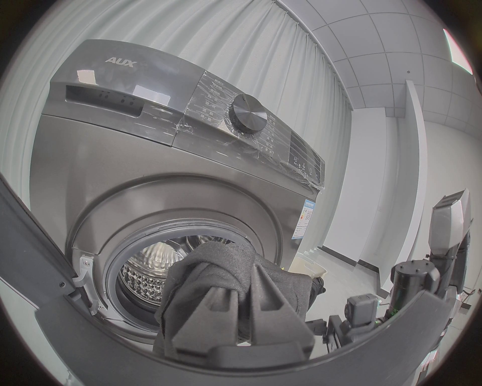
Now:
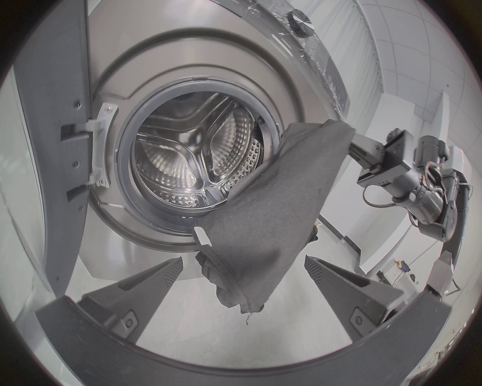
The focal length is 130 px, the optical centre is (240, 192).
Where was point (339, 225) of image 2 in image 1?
[350, 252]
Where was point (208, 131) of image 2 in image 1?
hidden
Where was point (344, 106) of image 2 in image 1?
[318, 174]
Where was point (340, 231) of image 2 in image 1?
[351, 258]
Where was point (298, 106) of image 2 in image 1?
[266, 209]
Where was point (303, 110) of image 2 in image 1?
[272, 209]
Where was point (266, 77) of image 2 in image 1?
[222, 200]
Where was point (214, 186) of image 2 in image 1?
hidden
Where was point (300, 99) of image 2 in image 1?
[266, 203]
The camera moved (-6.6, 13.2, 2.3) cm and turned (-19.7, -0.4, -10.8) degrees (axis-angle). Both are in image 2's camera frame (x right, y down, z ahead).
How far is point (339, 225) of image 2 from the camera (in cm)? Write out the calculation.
In image 1: (350, 252)
Lens distortion: too large to triangulate
Estimated depth ≈ 200.9 cm
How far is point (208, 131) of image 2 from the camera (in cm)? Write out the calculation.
In image 1: hidden, so can't triangulate
Estimated depth ≈ 44.8 cm
